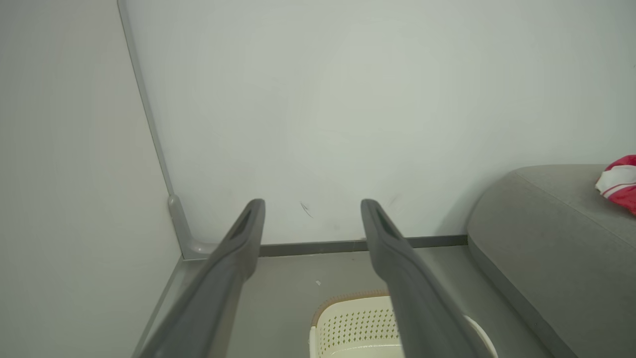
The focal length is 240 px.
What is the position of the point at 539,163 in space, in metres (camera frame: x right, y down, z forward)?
(0.644, -0.028, 0.693)

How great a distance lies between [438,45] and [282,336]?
73.0 centimetres

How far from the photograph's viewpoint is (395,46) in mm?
515

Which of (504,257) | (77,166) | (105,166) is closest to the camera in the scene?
(77,166)

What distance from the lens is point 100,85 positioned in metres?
0.385

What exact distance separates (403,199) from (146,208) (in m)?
0.642

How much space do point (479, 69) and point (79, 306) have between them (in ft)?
2.835

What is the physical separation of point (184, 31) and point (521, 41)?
0.722 meters

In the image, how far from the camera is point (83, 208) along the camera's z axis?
34.8 centimetres

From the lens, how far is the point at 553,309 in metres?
0.469

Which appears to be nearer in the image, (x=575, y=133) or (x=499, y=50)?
(x=499, y=50)

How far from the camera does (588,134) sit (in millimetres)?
661

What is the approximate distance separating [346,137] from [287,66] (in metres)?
0.212

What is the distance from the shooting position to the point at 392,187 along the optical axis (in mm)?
687

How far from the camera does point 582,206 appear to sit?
45.6cm

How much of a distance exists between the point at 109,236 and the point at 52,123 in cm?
19.8

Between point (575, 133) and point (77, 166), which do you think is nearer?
point (77, 166)

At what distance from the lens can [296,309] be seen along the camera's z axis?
23.71 inches

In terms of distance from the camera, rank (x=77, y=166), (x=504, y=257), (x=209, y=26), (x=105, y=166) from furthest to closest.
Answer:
1. (x=504, y=257)
2. (x=209, y=26)
3. (x=105, y=166)
4. (x=77, y=166)

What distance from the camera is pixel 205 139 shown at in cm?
57.2

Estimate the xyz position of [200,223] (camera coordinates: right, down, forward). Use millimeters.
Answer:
(-329, 139, 677)

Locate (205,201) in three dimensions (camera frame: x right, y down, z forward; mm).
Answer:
(-303, 76, 648)
